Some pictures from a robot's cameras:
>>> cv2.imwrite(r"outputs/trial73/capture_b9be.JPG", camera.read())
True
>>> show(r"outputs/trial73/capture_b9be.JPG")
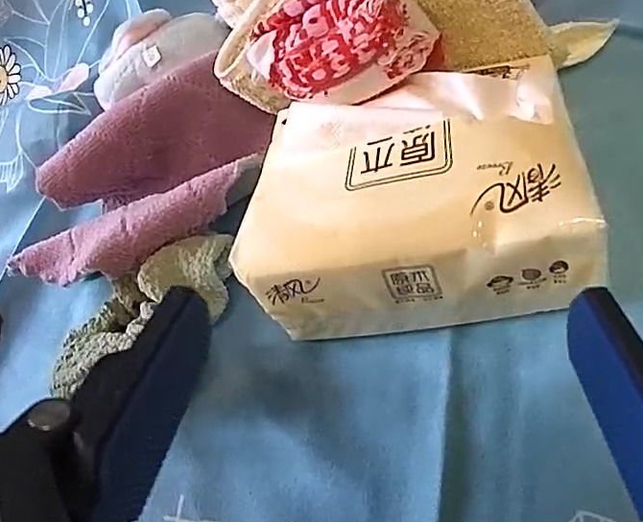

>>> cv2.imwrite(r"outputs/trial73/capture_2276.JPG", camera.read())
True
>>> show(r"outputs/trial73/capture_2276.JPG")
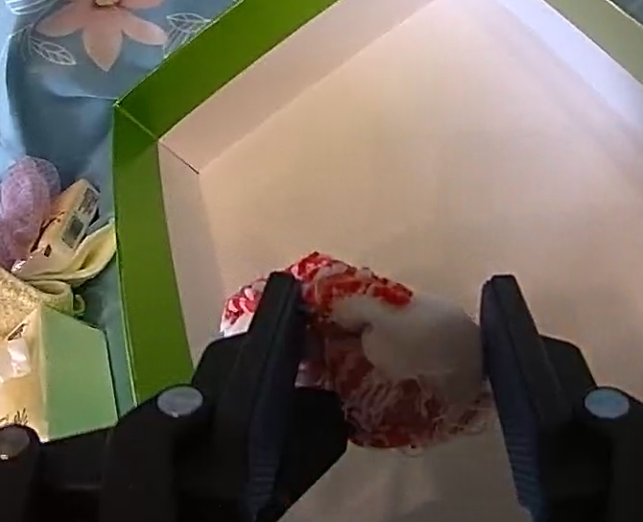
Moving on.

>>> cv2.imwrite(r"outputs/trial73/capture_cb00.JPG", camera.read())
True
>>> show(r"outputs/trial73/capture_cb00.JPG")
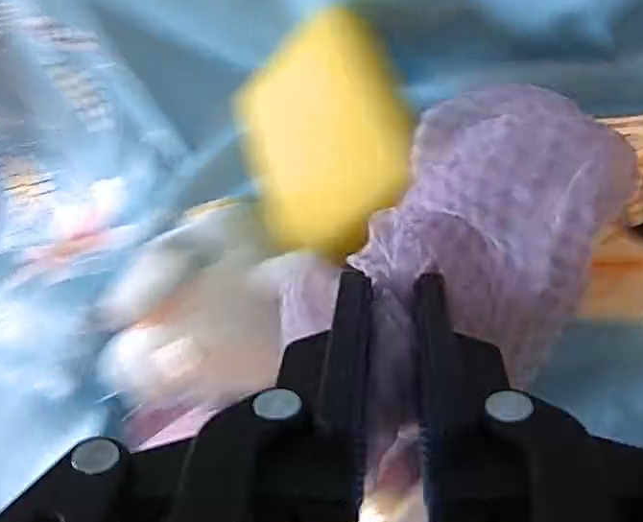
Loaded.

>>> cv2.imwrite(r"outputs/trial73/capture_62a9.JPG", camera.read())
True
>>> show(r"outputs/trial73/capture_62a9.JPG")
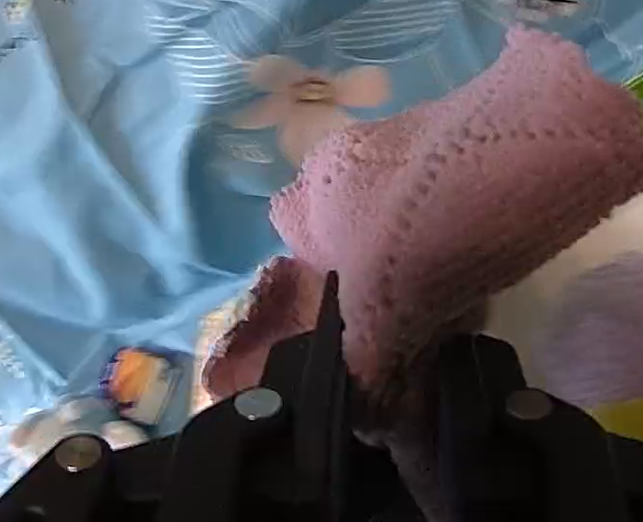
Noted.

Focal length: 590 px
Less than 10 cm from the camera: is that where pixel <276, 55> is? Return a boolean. false
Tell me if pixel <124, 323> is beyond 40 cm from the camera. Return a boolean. true
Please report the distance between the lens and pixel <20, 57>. Pixel <20, 57> sits about 34.2 cm away.
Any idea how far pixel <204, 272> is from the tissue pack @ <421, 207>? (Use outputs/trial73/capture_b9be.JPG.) Just about 9.7 cm.
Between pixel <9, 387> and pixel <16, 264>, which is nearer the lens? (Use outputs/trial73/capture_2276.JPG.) Should be pixel <9, 387>.
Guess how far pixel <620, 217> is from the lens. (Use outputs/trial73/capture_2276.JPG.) 19.5 cm or so.
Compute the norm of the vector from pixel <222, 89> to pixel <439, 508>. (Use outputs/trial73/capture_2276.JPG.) Best guess: 22.9 cm.
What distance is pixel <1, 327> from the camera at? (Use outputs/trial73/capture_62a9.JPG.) It's about 52.6 cm away.
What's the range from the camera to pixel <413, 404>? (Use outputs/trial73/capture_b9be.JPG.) Looks like 20.3 cm.
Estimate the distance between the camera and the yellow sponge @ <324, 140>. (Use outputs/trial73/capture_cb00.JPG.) Around 21.4 cm.
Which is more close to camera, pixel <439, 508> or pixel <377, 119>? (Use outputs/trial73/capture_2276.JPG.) Pixel <439, 508>, it seems.
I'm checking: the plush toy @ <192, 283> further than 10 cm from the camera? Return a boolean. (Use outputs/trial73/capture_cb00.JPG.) true
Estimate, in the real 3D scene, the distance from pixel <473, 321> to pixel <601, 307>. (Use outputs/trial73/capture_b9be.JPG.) About 10.5 cm, straight-line.
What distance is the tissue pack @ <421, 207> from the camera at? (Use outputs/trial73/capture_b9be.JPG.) Its depth is about 17.9 cm.
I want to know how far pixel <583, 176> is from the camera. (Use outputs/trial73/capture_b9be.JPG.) It's 16.9 cm away.
